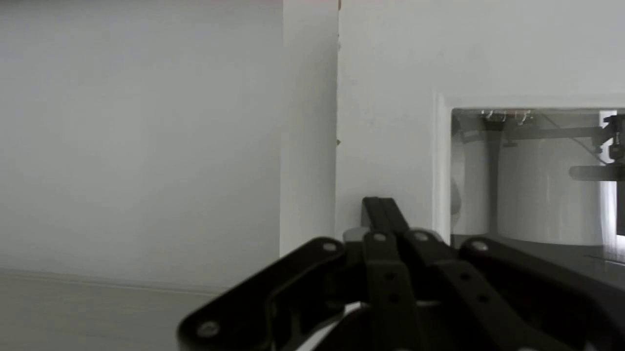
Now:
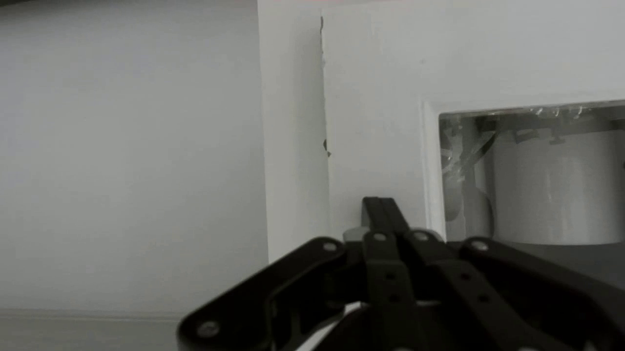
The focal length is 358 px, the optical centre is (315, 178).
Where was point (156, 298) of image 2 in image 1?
[168, 270]
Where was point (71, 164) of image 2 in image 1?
[93, 138]
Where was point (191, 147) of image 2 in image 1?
[207, 130]
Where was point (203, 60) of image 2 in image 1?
[223, 45]
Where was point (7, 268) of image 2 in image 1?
[30, 234]
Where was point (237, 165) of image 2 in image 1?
[250, 149]
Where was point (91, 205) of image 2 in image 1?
[110, 179]
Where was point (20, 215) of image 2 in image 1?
[43, 184]
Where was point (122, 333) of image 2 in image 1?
[135, 301]
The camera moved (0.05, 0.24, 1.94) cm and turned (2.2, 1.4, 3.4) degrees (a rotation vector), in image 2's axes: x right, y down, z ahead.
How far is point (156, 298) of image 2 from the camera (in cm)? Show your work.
Same point in image 1: (168, 270)
Lens distortion: small
Without the rotation = (168, 270) rotated by (-2.2, -1.4, -3.4) degrees = (162, 295)
Disparity in x = 162 - 156 = 6 px, too small to triangulate
Depth ≈ 55.3 cm
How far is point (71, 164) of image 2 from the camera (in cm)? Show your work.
Same point in image 1: (93, 138)
Lens distortion: small
Without the rotation = (93, 138) rotated by (-2.2, -1.4, -3.4) degrees = (80, 165)
Disparity in x = 80 - 71 = 9 px, too small to triangulate
Depth ≈ 58.4 cm
